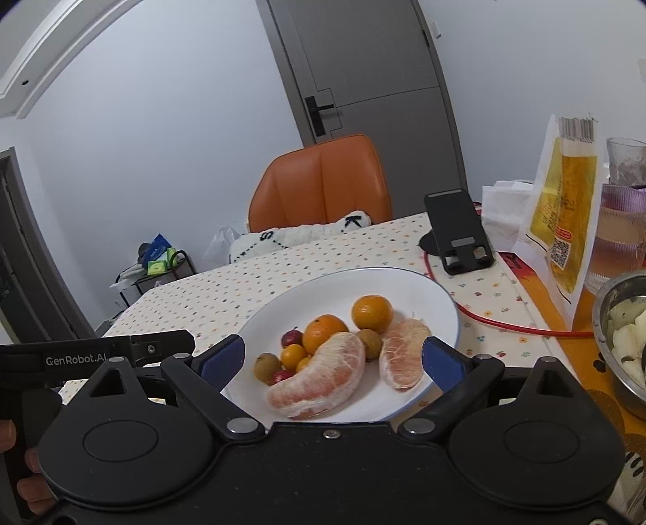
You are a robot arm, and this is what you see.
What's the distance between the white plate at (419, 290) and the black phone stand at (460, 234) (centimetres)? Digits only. 12.3
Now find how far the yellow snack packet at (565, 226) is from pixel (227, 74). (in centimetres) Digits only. 183.4
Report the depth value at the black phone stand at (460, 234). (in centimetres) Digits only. 35.2
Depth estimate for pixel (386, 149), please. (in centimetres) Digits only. 161.7
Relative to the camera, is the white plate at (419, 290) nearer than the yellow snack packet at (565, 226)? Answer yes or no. No
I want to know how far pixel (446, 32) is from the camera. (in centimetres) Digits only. 107.7
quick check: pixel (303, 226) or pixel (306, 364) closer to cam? pixel (306, 364)
